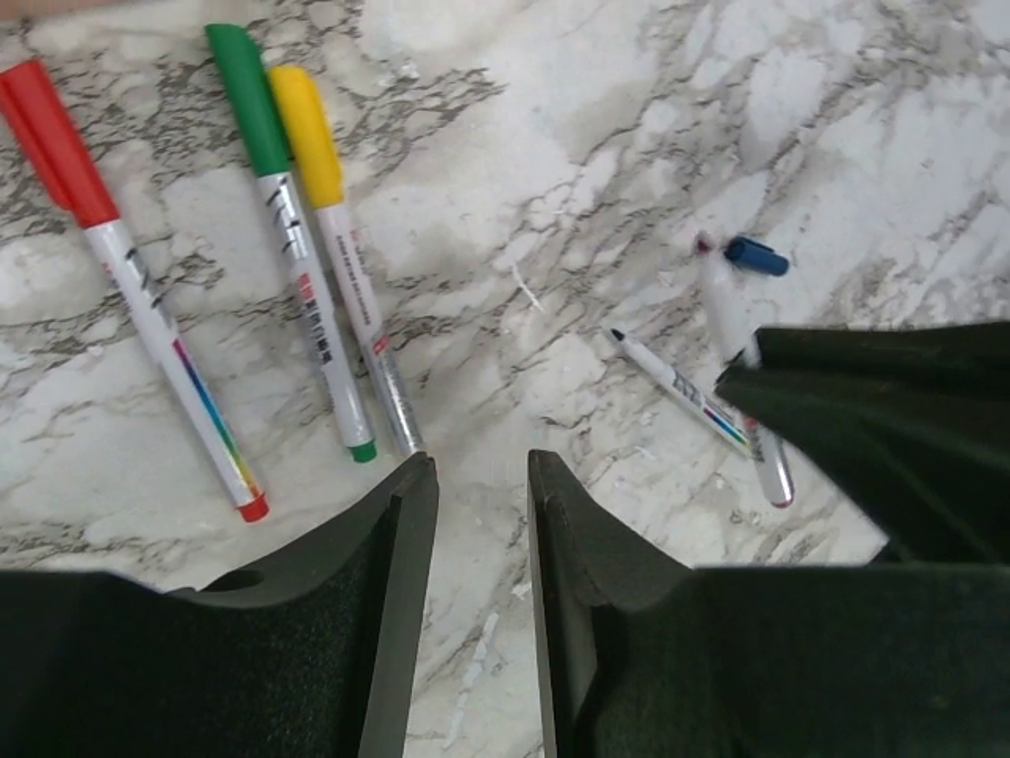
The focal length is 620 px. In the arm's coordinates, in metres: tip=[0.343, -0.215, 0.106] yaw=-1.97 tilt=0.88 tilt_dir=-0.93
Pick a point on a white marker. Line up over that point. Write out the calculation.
White marker: pixel (665, 375)
Going straight down, the gripper lands at: (367, 411)
Gap right in the image ≈ 0.144 m
Gap up in the image ≈ 0.002 m
Image right, in the arm's axes = (cos(yaw), sin(yaw)) = (cos(-1.97), sin(-1.97)) = (-0.389, -0.921)
Image up, in the arm's axes = (-sin(yaw), cos(yaw)) = (0.921, -0.389)
Move = gap right · image right + gap up · image up = 0.144 · (-0.389, -0.921) + 0.002 · (0.921, -0.389) = (-0.054, -0.133) m
Target = tip + move = (0.343, -0.215) + (-0.054, -0.133) = (0.289, -0.348) m
Distance to move = √((-0.054)² + (-0.133)²) = 0.144 m
Lined up already (within 0.02 m)? 0.144 ≥ 0.02, so no
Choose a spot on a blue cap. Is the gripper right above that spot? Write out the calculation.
Blue cap: pixel (745, 253)
Going straight down, the gripper lands at: (367, 411)
Gap right in the image ≈ 0.194 m
Gap up in the image ≈ 0.060 m
Image right, in the arm's axes = (cos(yaw), sin(yaw)) = (cos(-1.97), sin(-1.97)) = (-0.389, -0.921)
Image up, in the arm's axes = (-sin(yaw), cos(yaw)) = (0.921, -0.389)
Move = gap right · image right + gap up · image up = 0.194 · (-0.389, -0.921) + 0.060 · (0.921, -0.389) = (-0.020, -0.202) m
Target = tip + move = (0.343, -0.215) + (-0.020, -0.202) = (0.323, -0.417) m
Distance to move = √((-0.020)² + (-0.202)²) = 0.203 m
Lined up (within 0.02 m)? 0.203 ≥ 0.02, so no
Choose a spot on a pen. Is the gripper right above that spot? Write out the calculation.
Pen: pixel (40, 122)
Going straight down, the gripper lands at: (367, 411)
Gap right in the image ≈ -0.085 m
Gap up in the image ≈ 0.083 m
Image right, in the arm's axes = (cos(yaw), sin(yaw)) = (cos(-1.97), sin(-1.97)) = (-0.389, -0.921)
Image up, in the arm's axes = (-sin(yaw), cos(yaw)) = (0.921, -0.389)
Move = gap right · image right + gap up · image up = -0.085 · (-0.389, -0.921) + 0.083 · (0.921, -0.389) = (0.110, 0.046) m
Target = tip + move = (0.343, -0.215) + (0.110, 0.046) = (0.453, -0.169) m
Distance to move = √(0.110² + 0.046²) = 0.119 m
Lined up (within 0.02 m)? 0.119 ≥ 0.02, so no
